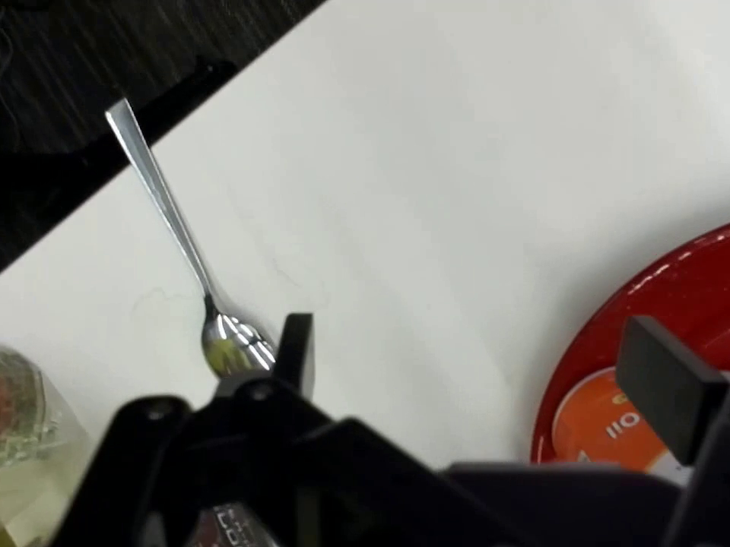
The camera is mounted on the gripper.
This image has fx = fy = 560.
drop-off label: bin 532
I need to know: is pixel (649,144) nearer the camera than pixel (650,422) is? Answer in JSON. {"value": false}
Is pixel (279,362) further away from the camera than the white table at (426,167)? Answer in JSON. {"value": false}
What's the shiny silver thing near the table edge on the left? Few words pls a metal spoon
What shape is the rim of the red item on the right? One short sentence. Its rim is curved, like part of a circle.
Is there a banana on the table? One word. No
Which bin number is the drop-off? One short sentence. The drop-off is bin 532.
